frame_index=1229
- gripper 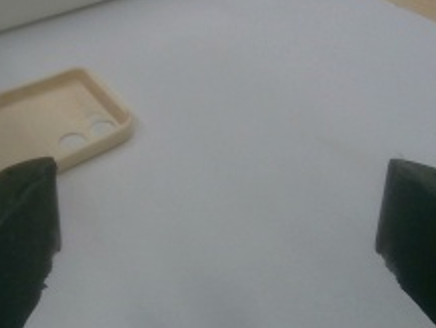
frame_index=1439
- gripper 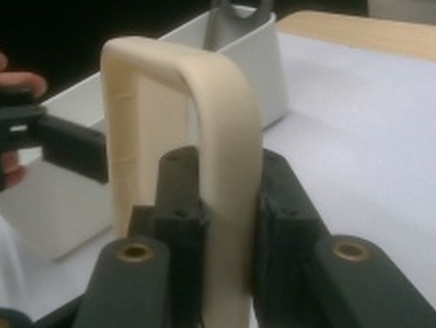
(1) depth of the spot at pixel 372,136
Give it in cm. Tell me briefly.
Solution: Approximately 35.8 cm.
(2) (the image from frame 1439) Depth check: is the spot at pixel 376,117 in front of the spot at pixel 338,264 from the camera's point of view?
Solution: No
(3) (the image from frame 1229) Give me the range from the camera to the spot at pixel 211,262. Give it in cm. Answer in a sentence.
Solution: It's about 21.8 cm away.
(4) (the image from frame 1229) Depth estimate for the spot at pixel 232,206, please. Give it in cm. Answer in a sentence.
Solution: That's 24.3 cm.
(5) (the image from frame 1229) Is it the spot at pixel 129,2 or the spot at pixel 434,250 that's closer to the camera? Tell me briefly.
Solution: Should be the spot at pixel 434,250.
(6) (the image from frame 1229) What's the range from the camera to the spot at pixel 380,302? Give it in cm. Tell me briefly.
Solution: About 21.0 cm.
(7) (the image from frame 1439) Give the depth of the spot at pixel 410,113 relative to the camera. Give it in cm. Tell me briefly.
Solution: Around 36.5 cm.
